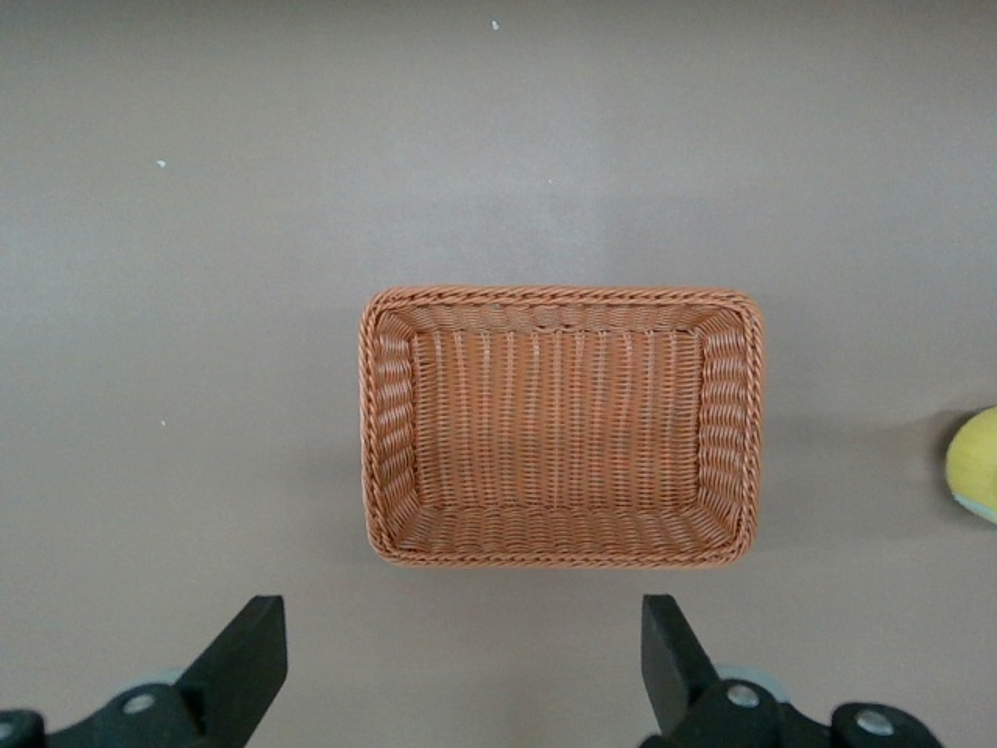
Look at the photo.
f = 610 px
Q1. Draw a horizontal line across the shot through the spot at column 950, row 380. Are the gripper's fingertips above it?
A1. No.

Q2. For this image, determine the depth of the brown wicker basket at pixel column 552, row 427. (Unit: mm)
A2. Maybe 578 mm.

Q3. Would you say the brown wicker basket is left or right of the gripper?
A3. Easy: right.

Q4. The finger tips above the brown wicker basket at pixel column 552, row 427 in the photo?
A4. No.

